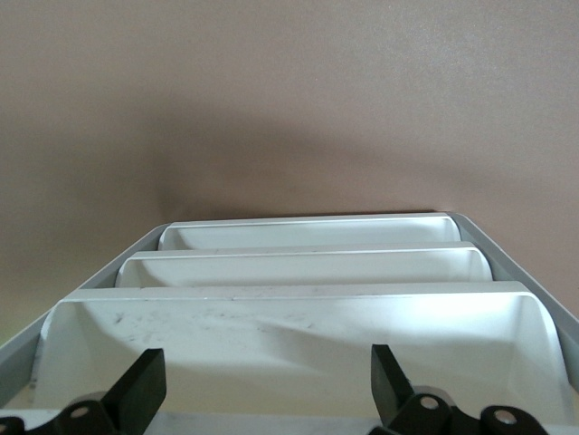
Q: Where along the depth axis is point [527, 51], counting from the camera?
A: 26.2 cm
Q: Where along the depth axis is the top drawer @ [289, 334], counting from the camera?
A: 18.9 cm
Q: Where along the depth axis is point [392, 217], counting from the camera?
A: 30.2 cm
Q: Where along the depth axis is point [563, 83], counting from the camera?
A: 26.8 cm
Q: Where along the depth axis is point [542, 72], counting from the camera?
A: 26.6 cm
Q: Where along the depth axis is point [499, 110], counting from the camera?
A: 27.9 cm
